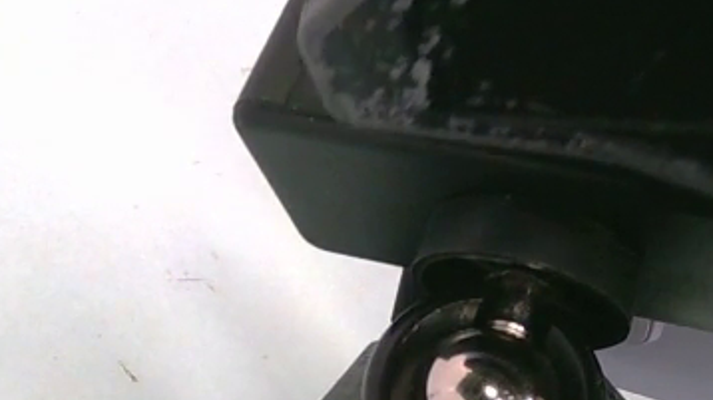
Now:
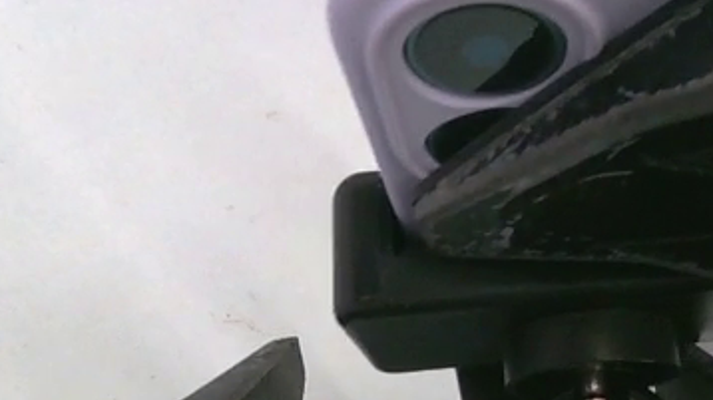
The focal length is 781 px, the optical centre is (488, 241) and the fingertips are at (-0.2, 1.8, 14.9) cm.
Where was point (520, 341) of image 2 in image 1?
[438, 217]
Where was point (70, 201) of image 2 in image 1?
[28, 150]
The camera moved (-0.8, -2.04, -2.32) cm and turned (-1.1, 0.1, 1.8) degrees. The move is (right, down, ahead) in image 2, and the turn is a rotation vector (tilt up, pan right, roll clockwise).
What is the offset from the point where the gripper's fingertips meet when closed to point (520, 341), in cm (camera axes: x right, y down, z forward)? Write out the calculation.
In image 1: (438, 217)
Lens distortion: small
Without the rotation = (438, 217) rotated by (1.1, -0.1, -1.8) degrees = (436, 204)
Disparity in y = 204 - 341 = -137 px
Pixels from centre = 204 - 241 = -37 px
Depth = (focal length × move down - pixels from centre × move ahead) / disparity = (781 × (-2.04) - (-37) × (-2.32)) / (-137) = (-1593.24 - 85.84) / (-137) = -1679.08 / (-137) = 12.3 cm
Right of the camera = (x - centre x) × depth / focal length = (520 - 488) × 12.3 / 781 = 0.5 cm
Down from the camera = (y - centre y) × depth / focal length = (341 - 241) × 12.3 / 781 = 1.6 cm
From the fingertips = (right, down, depth) - fingertips = (0.5, 1.6, 12.3) - (-0.2, 1.8, 14.9) = (0.7, -0.2, -2.6) cm
Between the fingers? no
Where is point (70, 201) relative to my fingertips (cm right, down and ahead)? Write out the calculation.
In image 1: (28, 150)
Lens distortion: small
Without the rotation = (28, 150) rotated by (1.1, -0.1, -1.8) degrees = (22, 149)
Disparity in y = 149 - 201 = -52 px
Pixels from centre = 149 - 241 = -92 px
Depth = (focal length × move down - pixels from centre × move ahead) / disparity = (781 × (-2.04) - (-92) × (-2.32)) / (-52) = (-1593.24 - 213.44) / (-52) = -1806.68 / (-52) = 34.7 cm
Right of the camera ≈ -18.8 cm
Down from the camera ≈ -1.8 cm
From the fingertips = (right, down, depth) - fingertips = (-18.8, -1.8, 34.7) - (-0.2, 1.8, 14.9) = (-18.6, -3.6, 19.8) cm
Between the fingers? no
